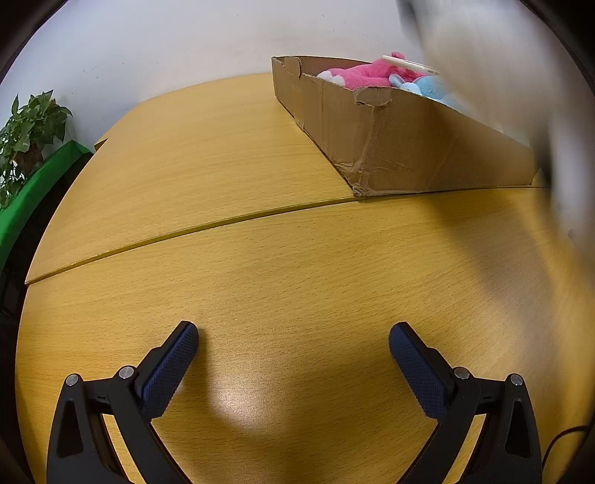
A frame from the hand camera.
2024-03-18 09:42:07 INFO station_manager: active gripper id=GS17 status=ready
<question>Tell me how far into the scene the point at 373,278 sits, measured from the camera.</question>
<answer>0.140 m</answer>
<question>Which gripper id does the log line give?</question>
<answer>GS17</answer>
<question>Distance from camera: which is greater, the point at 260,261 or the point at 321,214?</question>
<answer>the point at 321,214</answer>
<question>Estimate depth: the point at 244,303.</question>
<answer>0.130 m</answer>
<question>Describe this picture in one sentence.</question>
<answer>Two black gripper fingers reach over a light wood tabletop, with an open box of colourful soft items at the back, a blurry pale shape on the right and a leafy plant on the left.</answer>
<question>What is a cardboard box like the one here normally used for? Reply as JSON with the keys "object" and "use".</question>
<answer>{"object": "cardboard box", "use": "storing or carrying things"}</answer>
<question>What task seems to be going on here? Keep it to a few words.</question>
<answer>Possibly moving soft toys into or out of a box</answer>
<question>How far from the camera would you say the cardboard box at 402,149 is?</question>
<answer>0.145 m</answer>
